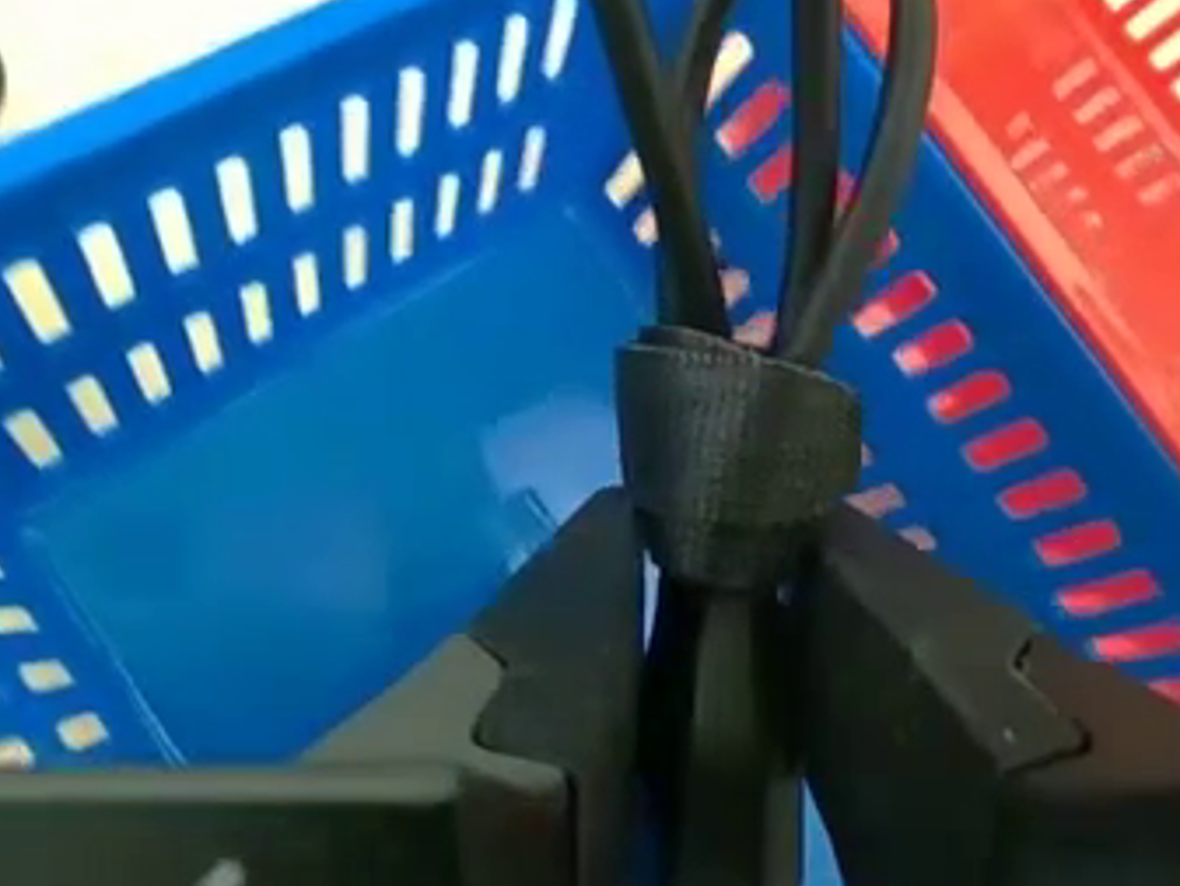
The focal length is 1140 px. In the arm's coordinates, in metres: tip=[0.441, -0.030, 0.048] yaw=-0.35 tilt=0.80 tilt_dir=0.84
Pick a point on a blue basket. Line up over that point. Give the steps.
Blue basket: at (243, 460)
Where the gripper would land: (723, 549)
Gap right in the image ~ -0.044 m
Gap up in the image ~ 0.018 m
Image right, in the arm's axes = (cos(yaw), sin(yaw)) = (cos(-0.35), sin(-0.35)) = (0.939, -0.343)
Image up, in the arm's axes = (-sin(yaw), cos(yaw)) = (0.343, 0.939)
Move = gap right * image right + gap up * image up = -0.044 * (0.939, -0.343) + 0.018 * (0.343, 0.939) = (-0.035, 0.032) m
New position = tip + move = (0.441, -0.030) + (-0.035, 0.032) = (0.406, 0.002) m
Length of the move = sqrt((-0.035)**2 + 0.032**2) = 0.047 m
Lined up already (within 0.02 m)? 0.047 >= 0.02, so no
